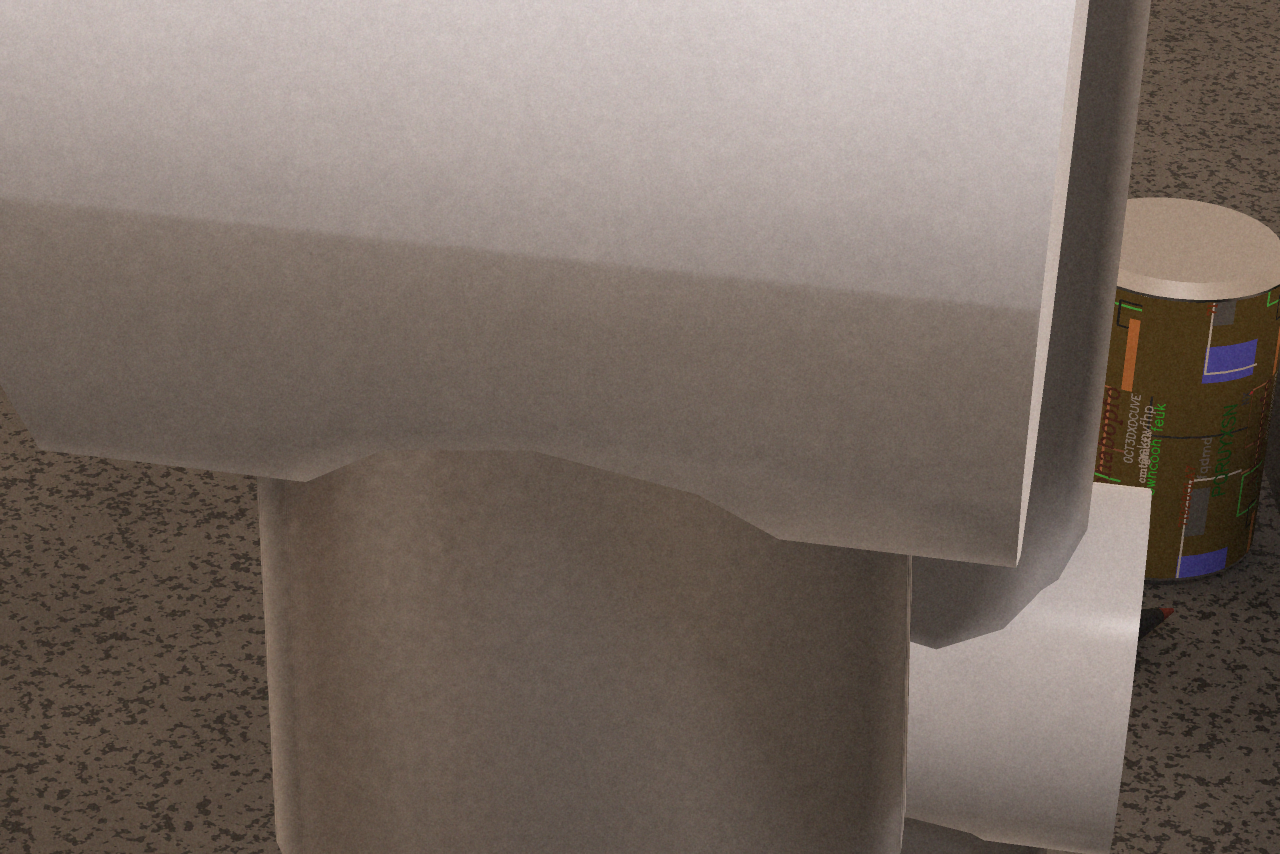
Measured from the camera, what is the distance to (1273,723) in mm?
977

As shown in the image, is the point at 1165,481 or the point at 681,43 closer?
the point at 681,43

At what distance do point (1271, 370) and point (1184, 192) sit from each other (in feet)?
1.058

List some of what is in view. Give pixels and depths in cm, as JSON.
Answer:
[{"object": "can", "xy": [1192, 379], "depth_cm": 100.9}]

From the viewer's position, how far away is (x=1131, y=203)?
105.0cm

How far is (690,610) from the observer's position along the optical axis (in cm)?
24.9

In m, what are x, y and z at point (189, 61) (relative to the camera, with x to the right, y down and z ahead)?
(-0.032, -0.026, 0.229)

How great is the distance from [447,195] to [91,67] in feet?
0.090

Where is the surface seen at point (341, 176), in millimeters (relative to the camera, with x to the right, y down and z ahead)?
(-21, -18, 229)

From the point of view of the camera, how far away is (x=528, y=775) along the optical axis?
9.99 inches

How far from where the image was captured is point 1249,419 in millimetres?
1026

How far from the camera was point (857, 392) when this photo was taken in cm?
23.1

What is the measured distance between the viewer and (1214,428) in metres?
1.019

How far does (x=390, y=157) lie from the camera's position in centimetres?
22.8

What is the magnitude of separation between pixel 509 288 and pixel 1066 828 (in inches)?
15.79

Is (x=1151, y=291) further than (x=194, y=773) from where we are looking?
Yes

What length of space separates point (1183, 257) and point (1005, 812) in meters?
0.435
